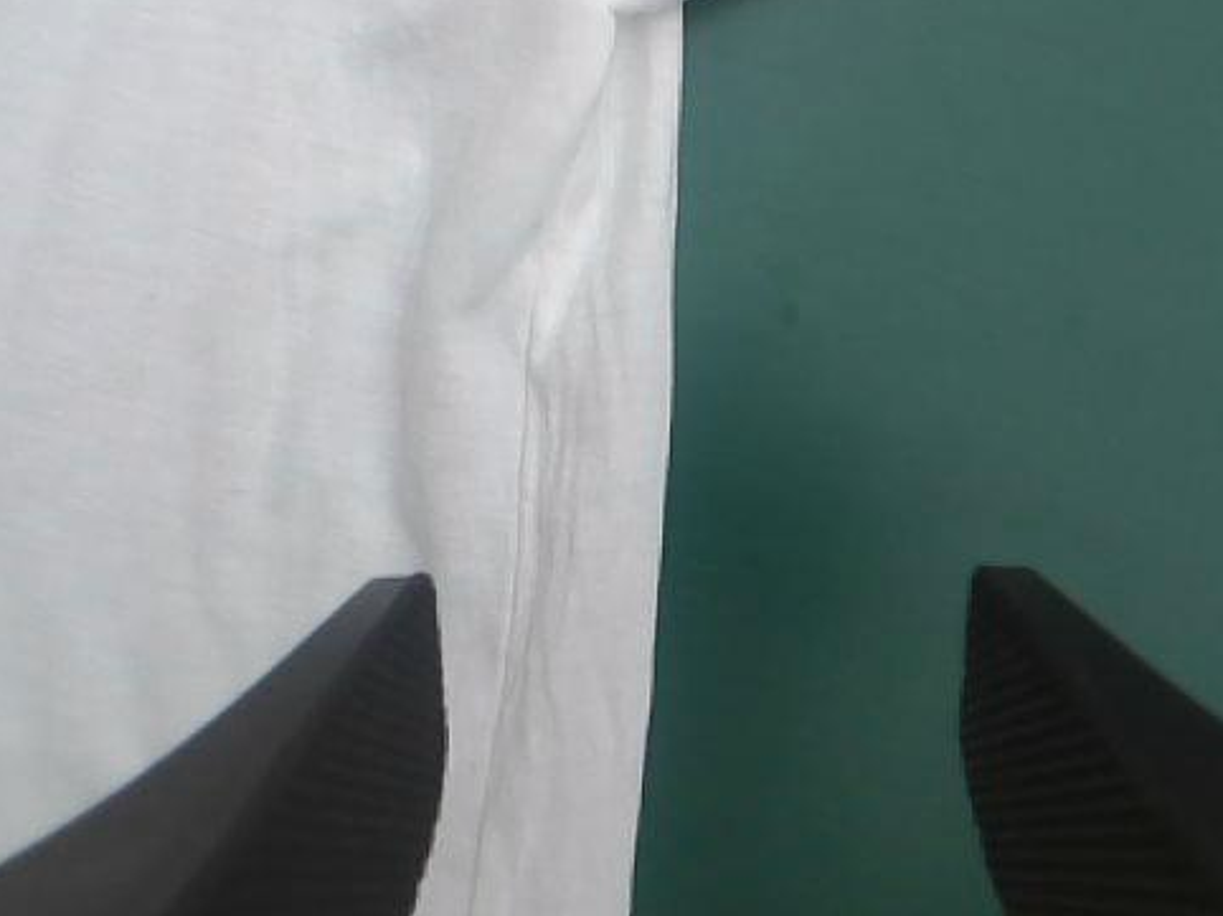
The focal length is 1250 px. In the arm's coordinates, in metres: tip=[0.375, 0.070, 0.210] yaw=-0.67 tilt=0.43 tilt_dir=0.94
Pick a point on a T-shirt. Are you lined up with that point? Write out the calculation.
T-shirt: pixel (275, 85)
Going straight down, the gripper lands at: (690, 539)
Gap right in the picture ≈ -0.084 m
Gap up in the picture ≈ 0.088 m
Picture right, in the arm's axes = (cos(yaw), sin(yaw)) = (cos(-0.67), sin(-0.67)) = (0.784, -0.621)
Picture up, in the arm's axes = (-sin(yaw), cos(yaw)) = (0.621, 0.784)
Move = gap right · picture right + gap up · picture up = -0.084 · (0.784, -0.621) + 0.088 · (0.621, 0.784) = (-0.011, 0.121) m
New position = tip + move = (0.375, 0.070) + (-0.011, 0.121) = (0.364, 0.191) m
Distance to move = √((-0.011)² + 0.121²) = 0.121 m
Lined up (within 0.02 m)? 0.121 ≥ 0.02, so no
